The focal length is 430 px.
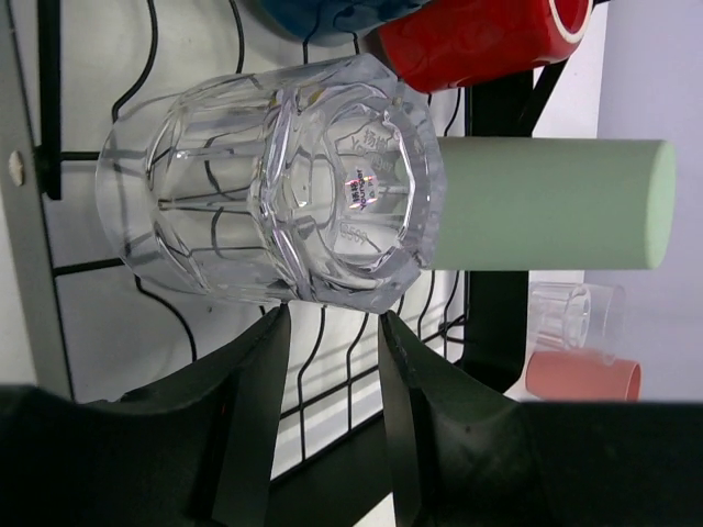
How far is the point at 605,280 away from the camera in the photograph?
65.9cm

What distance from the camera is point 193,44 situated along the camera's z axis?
0.592 ft

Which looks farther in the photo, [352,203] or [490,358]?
[490,358]

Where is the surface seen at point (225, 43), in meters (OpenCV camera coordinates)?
(-0.055, -0.100, 0.190)

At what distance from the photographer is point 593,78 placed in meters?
0.58

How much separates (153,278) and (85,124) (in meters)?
0.06

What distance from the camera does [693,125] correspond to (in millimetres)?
582

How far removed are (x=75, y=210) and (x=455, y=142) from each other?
196 millimetres

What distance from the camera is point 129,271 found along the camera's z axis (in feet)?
0.54

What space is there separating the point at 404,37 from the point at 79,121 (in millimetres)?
164

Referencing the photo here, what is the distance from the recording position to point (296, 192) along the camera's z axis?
3.76 inches

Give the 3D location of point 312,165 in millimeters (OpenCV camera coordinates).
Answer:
(-8, -23, 98)

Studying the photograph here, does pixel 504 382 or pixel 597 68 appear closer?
pixel 504 382

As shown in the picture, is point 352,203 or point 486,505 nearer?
point 486,505

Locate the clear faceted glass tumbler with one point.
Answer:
(275, 198)

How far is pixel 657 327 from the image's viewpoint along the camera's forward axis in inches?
24.37

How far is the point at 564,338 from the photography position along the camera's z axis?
17.55 inches

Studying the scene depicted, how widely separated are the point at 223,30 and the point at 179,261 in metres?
0.12
